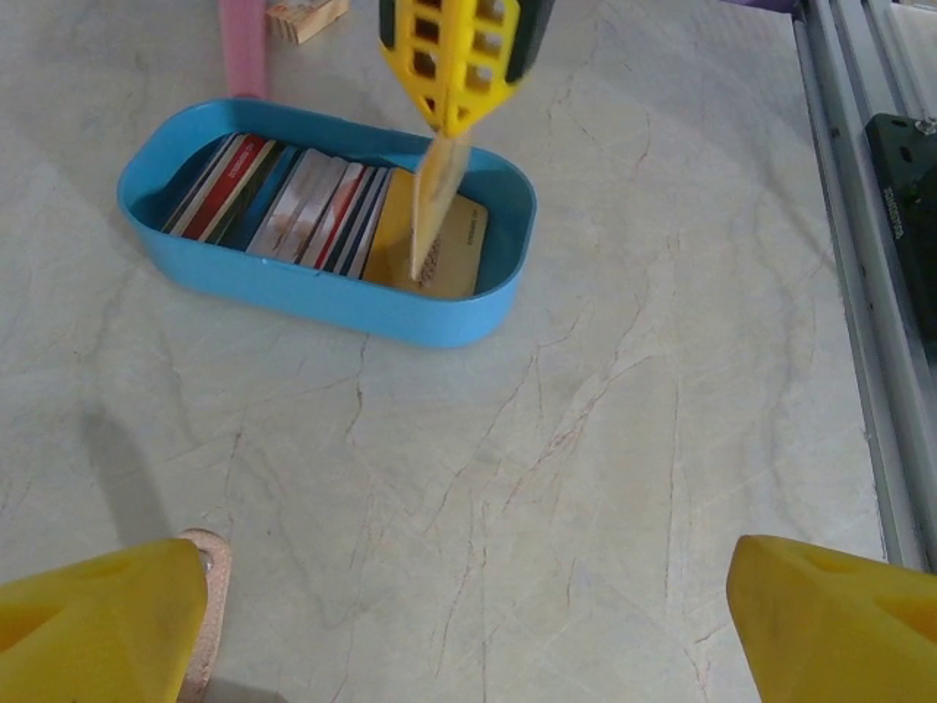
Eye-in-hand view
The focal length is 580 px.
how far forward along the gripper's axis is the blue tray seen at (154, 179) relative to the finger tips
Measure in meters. 0.222
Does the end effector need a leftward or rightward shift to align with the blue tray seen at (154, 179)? left
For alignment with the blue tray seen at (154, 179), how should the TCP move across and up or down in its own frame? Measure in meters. left: 0.151, up: 0.026
